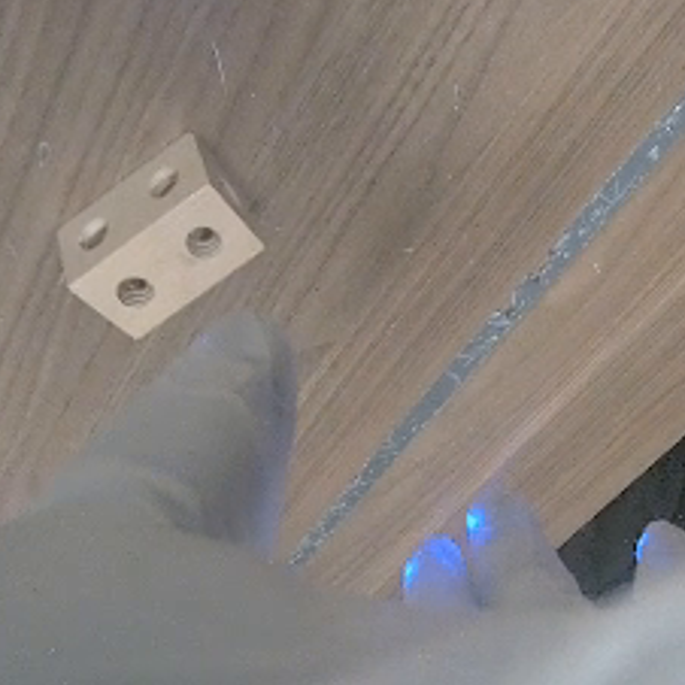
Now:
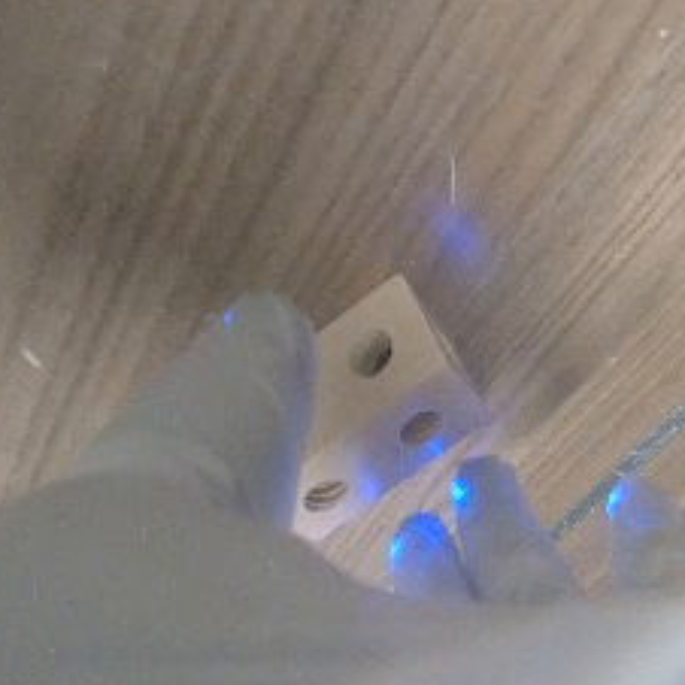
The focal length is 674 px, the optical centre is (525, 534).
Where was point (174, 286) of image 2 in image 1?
[11, 114]
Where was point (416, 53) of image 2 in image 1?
out of view
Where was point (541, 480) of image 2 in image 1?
[372, 364]
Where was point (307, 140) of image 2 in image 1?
[97, 14]
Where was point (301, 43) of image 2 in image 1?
out of view
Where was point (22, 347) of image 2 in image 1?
out of view
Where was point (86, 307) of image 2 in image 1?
out of view
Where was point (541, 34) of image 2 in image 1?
out of view
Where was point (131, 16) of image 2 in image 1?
out of view
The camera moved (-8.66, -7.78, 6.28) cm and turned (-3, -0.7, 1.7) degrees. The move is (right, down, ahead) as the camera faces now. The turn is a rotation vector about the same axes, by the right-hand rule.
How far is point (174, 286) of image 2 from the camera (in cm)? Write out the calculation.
Same point in image 1: (11, 114)
Lens distortion: small, but non-square pixels can throw off triangulation
Depth ≈ 14.2 cm
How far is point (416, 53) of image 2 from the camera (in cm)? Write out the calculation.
Same point in image 1: out of view, so can't triangulate
Depth ≈ 12.8 cm
